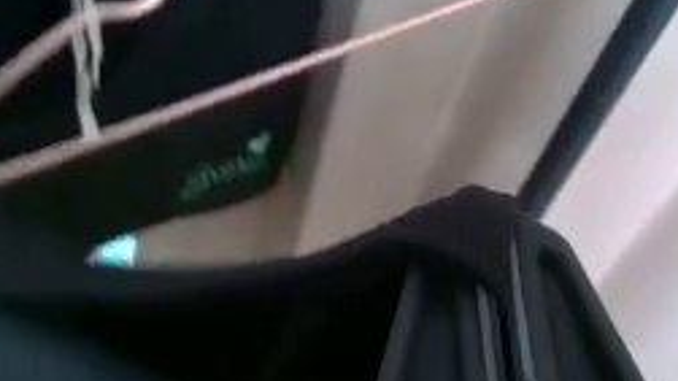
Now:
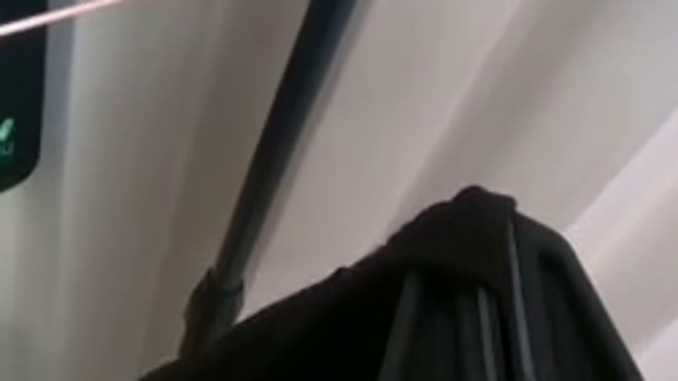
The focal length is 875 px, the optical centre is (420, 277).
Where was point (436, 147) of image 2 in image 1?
[669, 198]
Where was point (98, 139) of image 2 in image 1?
[345, 162]
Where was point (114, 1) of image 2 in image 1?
[374, 39]
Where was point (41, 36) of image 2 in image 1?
[312, 65]
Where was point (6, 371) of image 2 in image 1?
hidden
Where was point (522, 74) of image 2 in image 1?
out of view
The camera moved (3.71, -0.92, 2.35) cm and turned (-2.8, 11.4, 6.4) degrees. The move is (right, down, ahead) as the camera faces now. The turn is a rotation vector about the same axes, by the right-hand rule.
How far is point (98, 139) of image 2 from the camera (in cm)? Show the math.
Match in image 1: (345, 162)
Lens distortion: small
Corrected for the turn = (345, 162) rotated by (2.8, -11.4, -6.4) degrees = (148, 132)
Shift in x = 148 − 98 = 50 px
Pixels from centre = 148 − 420 = -272 px
Depth = (focal length × move right − pixels from centre × move ahead) ÷ shift = (875 × 3.71 − (-272) × 2.35) ÷ 50 = (3246.25 − (-639.2)) ÷ 50 = 3885.45 ÷ 50 = 77.7 cm
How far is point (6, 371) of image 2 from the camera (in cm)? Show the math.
Match in image 1: hidden, so can't triangulate
Estimated depth ≈ 116.5 cm
